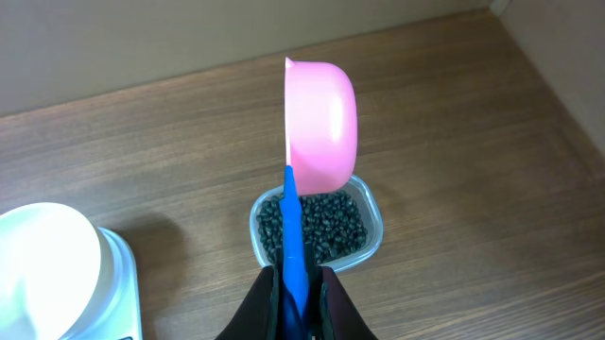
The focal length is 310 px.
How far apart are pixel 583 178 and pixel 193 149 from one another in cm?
62.6

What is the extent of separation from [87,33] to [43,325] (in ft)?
1.307

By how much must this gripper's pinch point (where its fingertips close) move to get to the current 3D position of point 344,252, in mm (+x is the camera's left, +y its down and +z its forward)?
(-59, 74, 305)

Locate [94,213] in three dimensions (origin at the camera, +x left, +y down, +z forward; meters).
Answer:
(0.313, 0.068, 0.463)

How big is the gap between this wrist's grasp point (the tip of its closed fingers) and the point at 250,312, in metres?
0.031

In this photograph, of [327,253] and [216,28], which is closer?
[327,253]

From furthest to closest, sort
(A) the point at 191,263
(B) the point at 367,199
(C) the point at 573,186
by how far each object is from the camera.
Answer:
(C) the point at 573,186
(A) the point at 191,263
(B) the point at 367,199

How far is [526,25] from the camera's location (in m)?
0.575

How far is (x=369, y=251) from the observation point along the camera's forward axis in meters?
0.367

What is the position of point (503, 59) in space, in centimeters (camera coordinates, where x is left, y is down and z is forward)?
(-38.7, -21.0, 57.7)

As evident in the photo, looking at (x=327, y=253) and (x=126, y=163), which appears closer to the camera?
(x=327, y=253)

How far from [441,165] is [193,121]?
1.377 feet

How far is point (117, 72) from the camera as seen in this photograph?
523 mm

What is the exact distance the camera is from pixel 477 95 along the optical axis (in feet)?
1.782

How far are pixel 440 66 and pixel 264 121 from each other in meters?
0.346

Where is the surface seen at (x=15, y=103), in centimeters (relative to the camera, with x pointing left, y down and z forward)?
(48.9, -11.4, 52.3)

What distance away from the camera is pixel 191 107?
0.538 m

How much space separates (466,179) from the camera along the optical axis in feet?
1.573

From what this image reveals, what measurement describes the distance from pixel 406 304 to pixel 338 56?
43.9cm

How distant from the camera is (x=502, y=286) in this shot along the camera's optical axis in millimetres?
416

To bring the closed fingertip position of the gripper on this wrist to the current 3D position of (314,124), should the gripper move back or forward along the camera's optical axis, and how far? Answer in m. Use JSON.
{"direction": "forward", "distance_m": 0.038}

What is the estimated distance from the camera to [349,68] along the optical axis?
1.871ft

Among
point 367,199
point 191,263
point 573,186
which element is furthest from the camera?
point 573,186

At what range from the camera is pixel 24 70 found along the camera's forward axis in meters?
0.472

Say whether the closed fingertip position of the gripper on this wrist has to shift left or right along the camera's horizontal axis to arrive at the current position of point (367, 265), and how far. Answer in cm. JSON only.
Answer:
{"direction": "right", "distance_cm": 9.5}

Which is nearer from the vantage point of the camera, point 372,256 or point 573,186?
point 372,256

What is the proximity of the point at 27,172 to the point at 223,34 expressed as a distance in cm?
39.1
